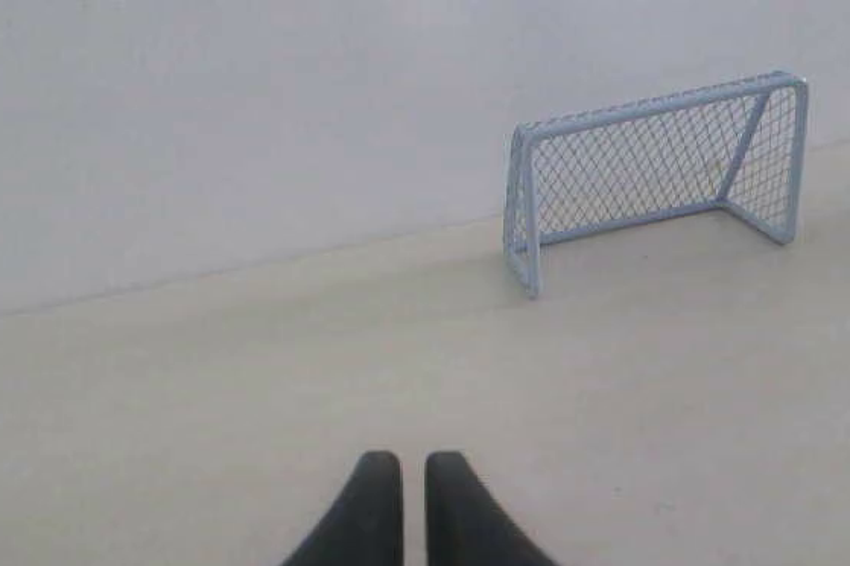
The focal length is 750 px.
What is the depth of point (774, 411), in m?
0.409
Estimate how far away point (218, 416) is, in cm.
48.9
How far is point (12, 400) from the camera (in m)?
0.547
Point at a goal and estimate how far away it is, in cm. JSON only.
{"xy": [657, 171], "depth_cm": 63.7}
